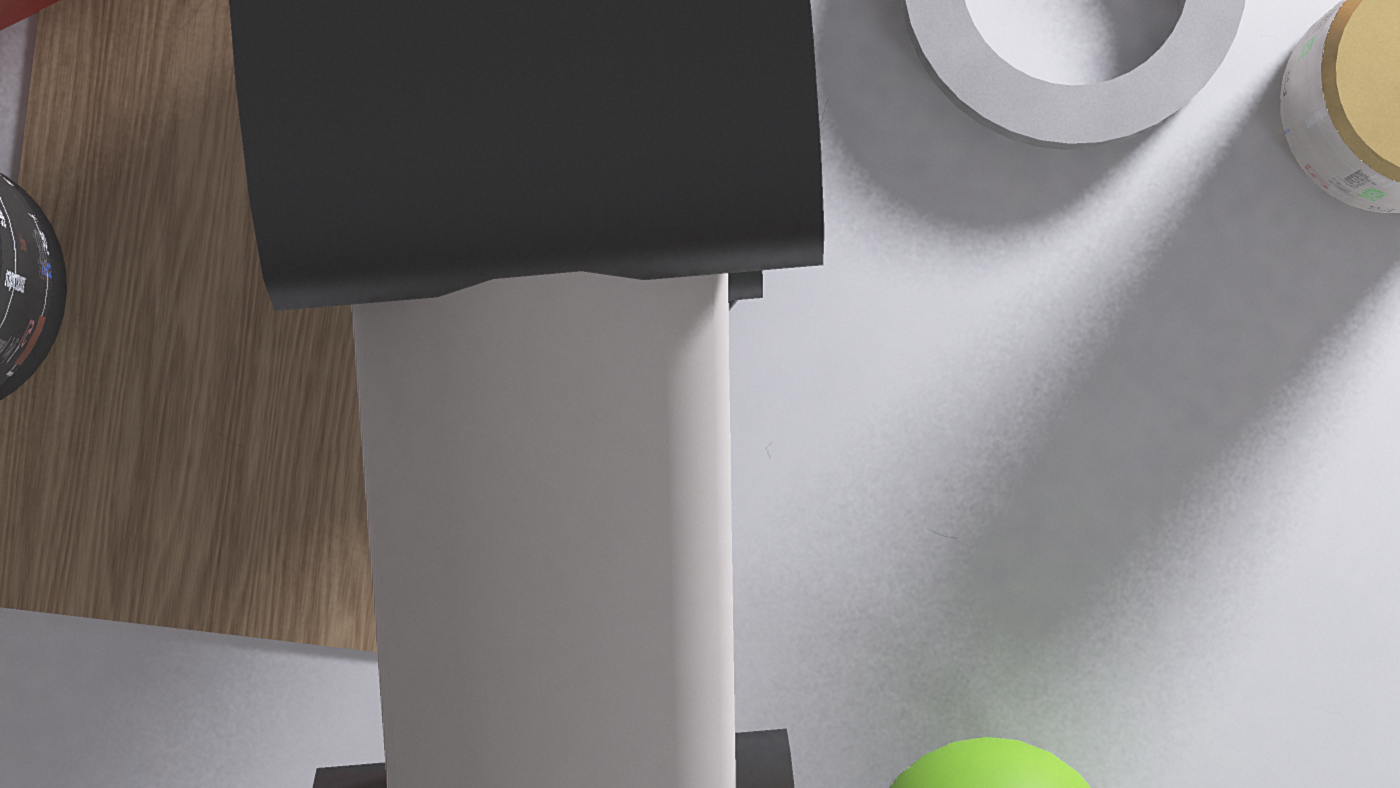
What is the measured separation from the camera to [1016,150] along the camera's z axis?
1.600 meters

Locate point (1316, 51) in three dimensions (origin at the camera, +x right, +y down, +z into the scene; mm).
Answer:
(196, -109, 1513)

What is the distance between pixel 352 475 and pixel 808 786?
18.5cm

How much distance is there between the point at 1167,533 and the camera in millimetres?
1596

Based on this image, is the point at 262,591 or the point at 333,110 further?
the point at 262,591

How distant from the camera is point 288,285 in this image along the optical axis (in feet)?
3.038

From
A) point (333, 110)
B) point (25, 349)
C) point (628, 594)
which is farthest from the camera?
point (25, 349)

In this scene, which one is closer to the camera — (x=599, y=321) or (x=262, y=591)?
(x=599, y=321)

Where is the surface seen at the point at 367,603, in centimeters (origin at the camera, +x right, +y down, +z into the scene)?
(-11.1, 7.0, 159.2)

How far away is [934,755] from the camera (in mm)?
1547

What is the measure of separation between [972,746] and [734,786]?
486 millimetres

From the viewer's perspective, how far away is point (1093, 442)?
159.7cm

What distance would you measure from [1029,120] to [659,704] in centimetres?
60.0

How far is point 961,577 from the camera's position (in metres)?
1.595

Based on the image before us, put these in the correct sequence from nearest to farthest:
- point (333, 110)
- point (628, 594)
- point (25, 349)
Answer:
point (333, 110)
point (628, 594)
point (25, 349)

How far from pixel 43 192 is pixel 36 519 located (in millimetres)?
110

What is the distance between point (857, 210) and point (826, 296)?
0.031 m

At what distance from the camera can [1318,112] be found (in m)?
1.514

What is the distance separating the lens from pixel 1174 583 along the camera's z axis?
1595 millimetres

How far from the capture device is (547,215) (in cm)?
91.2

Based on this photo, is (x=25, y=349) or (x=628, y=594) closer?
(x=628, y=594)

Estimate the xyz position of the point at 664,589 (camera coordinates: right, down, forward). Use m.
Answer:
(-0.007, 0.041, 0.992)

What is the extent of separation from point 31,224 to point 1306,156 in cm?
41.8
